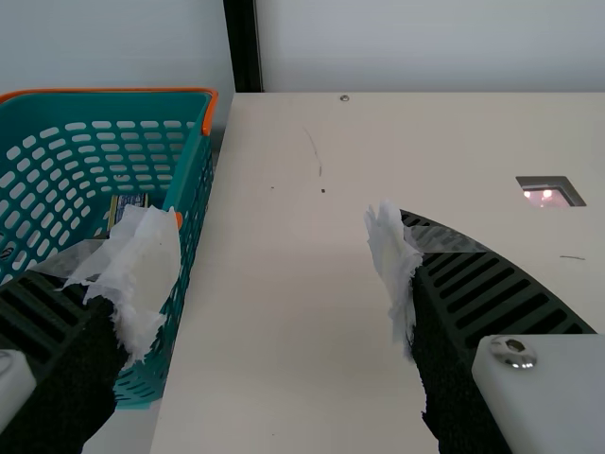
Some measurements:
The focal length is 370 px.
How much distance separates the camera from the spot at 165,424 in millimeters? A rough figure will do.
=> 263 millimetres from the camera.
need distance the spot at 345,43 to the spot at 537,255
Answer in millimeters. A rough figure will do.
=> Roughly 393 millimetres in a straight line.
which is deeper the spot at 537,255 or the spot at 416,129
=> The spot at 416,129 sits farther back.
Please give distance of the spot at 165,424 from the spot at 416,129. Answer in millimeters. A rough figure will do.
=> Roughly 431 millimetres in a straight line.
depth from camera for the spot at 345,43
Answer in millimeters. A rough figure will do.
=> The spot at 345,43 sits about 549 millimetres away.
Need the farther of the spot at 300,231 and the spot at 204,354 from the camera.
=> the spot at 300,231
How far away from the viewer does the spot at 532,70 sit in millimeters? A rough figure will do.
=> I'd estimate 574 millimetres.
What's the straight distance from the spot at 300,231 over to the spot at 532,70 in millimeters? A rough figure will do.
=> Looks like 483 millimetres.
